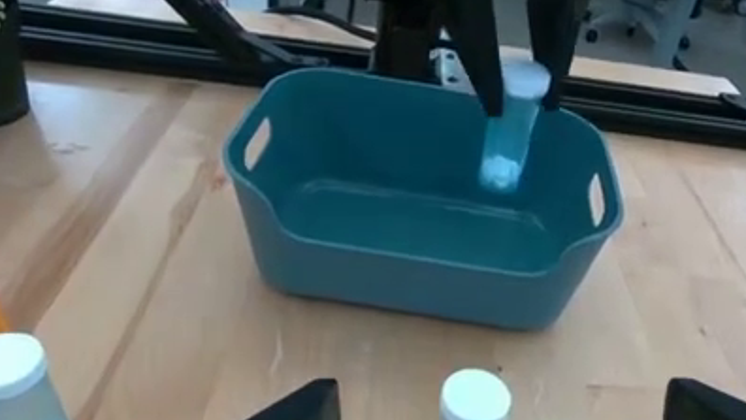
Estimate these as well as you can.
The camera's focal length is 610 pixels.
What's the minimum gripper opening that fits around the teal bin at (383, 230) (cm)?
Best guess: 19.4 cm.
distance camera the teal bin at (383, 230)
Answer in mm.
The camera is 398 mm from the teal bin at (383, 230).
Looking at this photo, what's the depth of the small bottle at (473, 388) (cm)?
I'd estimate 23.2 cm.
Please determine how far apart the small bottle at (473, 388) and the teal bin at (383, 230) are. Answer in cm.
Estimated: 19.0 cm.
